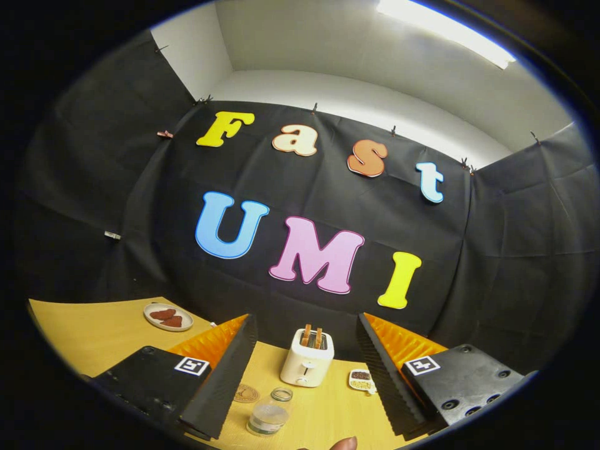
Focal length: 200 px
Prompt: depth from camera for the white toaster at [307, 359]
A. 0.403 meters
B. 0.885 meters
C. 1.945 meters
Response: A.

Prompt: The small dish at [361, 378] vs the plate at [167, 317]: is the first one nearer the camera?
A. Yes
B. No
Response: A.

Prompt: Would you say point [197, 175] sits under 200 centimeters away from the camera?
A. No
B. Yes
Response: B.

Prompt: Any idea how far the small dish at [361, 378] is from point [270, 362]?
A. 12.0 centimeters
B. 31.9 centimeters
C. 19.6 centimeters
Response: B.

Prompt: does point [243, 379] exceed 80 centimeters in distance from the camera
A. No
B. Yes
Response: A.

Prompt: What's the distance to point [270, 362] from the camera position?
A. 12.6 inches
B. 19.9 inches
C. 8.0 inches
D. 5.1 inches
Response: B.

